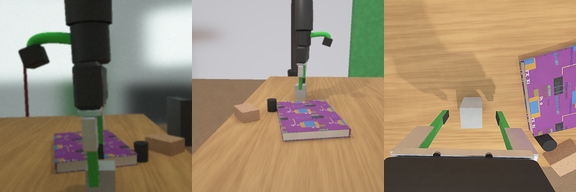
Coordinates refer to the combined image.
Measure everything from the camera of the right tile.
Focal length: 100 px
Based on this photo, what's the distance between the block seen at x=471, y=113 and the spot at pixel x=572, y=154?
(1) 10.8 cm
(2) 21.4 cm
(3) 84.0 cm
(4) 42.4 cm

(2)

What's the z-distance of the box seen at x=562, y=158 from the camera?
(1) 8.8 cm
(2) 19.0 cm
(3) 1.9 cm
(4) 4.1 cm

(2)

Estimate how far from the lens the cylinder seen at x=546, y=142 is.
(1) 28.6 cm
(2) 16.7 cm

(2)

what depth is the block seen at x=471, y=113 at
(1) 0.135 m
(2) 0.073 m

(1)

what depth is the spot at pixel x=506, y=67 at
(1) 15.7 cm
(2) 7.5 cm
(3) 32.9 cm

(1)

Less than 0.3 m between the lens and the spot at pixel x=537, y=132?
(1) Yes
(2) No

(1)

